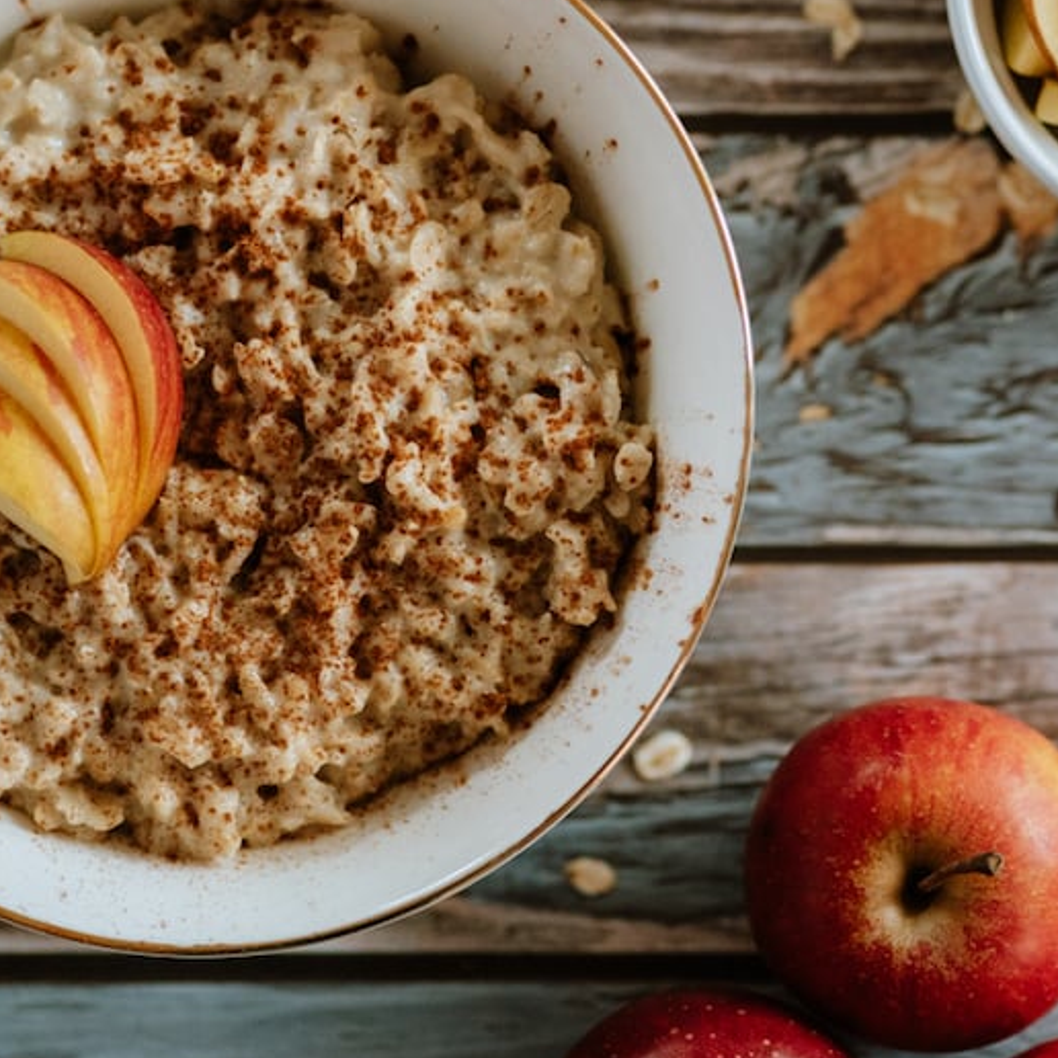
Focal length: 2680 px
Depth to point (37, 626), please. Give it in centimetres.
49.4 centimeters.
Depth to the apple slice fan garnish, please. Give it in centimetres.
47.0 centimeters.
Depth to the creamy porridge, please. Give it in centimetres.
49.3 centimeters.
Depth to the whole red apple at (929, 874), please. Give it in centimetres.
50.2 centimeters.
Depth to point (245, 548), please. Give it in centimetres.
48.9 centimeters.
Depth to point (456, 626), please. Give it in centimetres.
49.9 centimeters.
